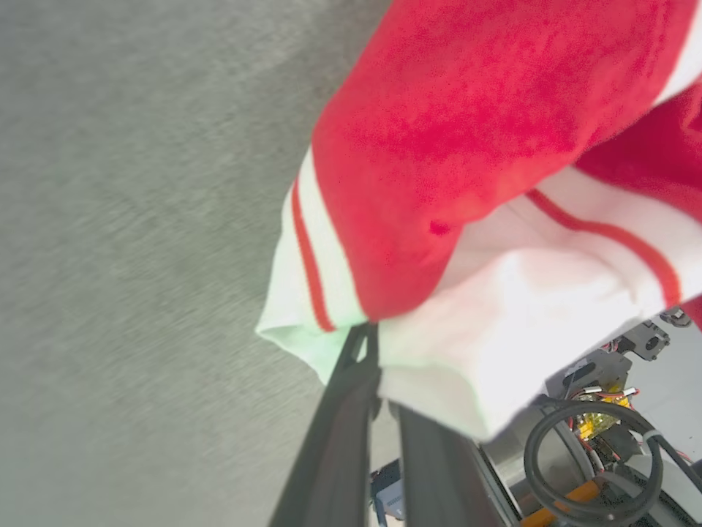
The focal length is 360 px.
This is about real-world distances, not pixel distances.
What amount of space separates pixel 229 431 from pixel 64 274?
9.2 cm

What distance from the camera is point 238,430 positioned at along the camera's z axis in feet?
0.542

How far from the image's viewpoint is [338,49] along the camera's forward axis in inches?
3.79

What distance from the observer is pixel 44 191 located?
4.13 inches

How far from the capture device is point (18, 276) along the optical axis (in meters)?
0.116

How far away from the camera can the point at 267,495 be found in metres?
0.200

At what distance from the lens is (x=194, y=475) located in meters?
0.177

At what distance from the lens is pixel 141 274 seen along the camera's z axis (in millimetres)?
121

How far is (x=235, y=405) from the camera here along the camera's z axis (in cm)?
15.6

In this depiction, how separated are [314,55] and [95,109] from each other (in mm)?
59

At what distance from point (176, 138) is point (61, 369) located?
3.73 inches

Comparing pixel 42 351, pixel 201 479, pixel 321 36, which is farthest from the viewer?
pixel 201 479

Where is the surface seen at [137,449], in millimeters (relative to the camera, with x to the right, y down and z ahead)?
(-90, 79, 161)

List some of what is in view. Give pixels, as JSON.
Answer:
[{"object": "garment", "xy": [506, 308]}]

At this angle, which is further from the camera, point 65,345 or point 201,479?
point 201,479

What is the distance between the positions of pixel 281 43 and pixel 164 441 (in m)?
0.161

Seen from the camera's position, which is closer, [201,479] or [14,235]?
[14,235]

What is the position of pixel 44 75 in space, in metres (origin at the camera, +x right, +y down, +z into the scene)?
(-0.076, -0.047, 0.092)
